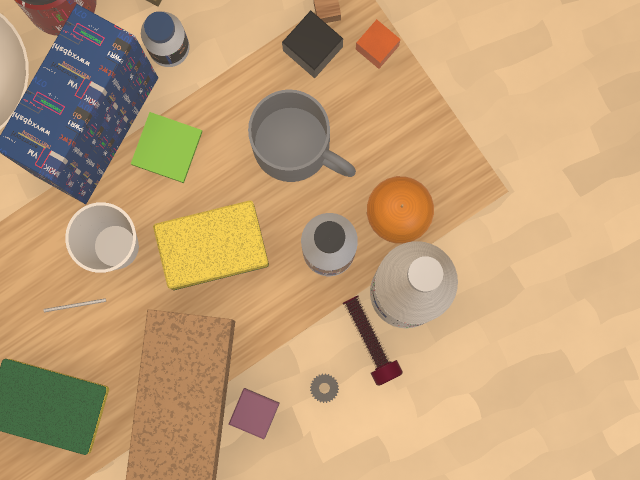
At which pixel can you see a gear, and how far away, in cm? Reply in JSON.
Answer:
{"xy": [331, 392], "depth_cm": 153.3}

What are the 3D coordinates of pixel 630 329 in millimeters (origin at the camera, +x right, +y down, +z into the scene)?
(327, 94, 1547)

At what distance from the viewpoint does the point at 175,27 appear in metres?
1.494

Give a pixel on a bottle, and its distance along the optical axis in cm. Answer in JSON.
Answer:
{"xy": [329, 244], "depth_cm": 139.6}

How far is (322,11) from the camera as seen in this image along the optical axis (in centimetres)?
155.1

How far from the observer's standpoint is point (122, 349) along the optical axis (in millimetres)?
1545

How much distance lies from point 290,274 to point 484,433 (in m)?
0.263

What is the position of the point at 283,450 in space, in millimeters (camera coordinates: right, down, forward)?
(-38, 221, 1536)

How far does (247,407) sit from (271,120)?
0.306 metres

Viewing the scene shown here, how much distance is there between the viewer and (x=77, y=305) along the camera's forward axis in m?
1.546

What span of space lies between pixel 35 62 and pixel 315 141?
31.3 cm

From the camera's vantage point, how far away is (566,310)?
154.9cm

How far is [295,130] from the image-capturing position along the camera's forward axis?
1561mm

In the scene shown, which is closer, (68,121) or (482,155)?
(68,121)

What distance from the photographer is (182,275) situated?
1.514m

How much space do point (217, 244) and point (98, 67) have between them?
0.245m

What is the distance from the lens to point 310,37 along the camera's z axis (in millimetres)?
1528

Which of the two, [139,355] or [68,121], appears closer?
[68,121]
